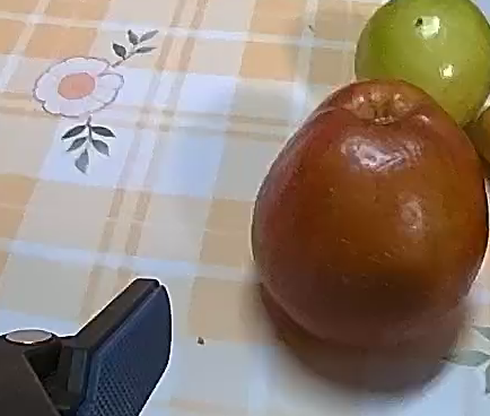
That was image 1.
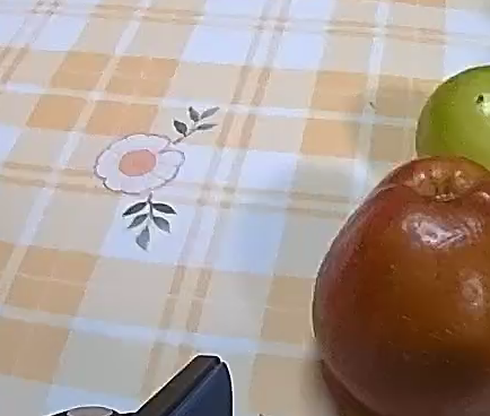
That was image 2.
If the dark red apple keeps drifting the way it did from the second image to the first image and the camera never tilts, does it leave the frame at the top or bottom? Top
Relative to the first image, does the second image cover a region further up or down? Up
